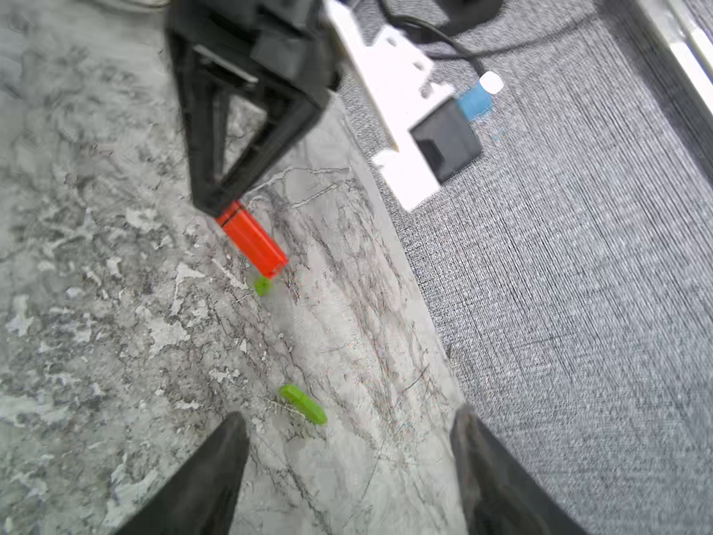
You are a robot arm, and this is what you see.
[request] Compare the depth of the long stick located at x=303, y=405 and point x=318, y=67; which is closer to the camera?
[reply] Point x=318, y=67 is in front.
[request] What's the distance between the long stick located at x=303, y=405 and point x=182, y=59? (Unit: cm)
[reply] That's roughly 30.2 cm.
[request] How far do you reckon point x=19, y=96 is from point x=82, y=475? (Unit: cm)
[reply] Roughly 29.8 cm.
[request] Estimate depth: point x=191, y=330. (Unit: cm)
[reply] 29.1 cm.
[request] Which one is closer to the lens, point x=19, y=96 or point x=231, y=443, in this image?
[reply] point x=231, y=443
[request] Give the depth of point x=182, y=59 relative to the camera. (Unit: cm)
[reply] 13.3 cm from the camera.
